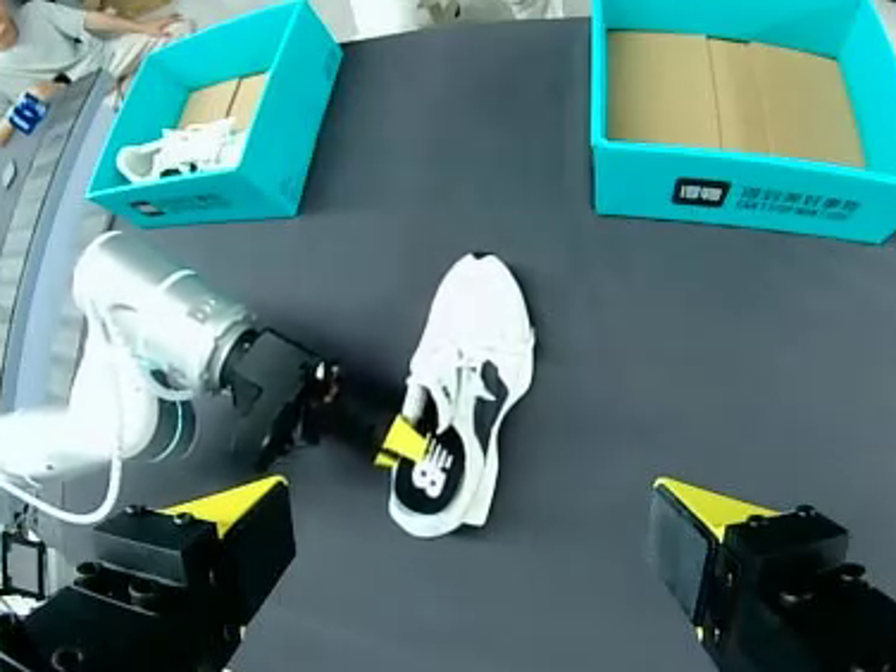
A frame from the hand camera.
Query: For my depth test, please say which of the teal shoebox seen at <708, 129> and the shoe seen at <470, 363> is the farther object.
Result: the teal shoebox
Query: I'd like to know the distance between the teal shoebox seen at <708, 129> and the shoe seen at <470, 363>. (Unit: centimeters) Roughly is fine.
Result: 40 centimeters
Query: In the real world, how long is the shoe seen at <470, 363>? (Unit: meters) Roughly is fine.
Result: 0.27 meters
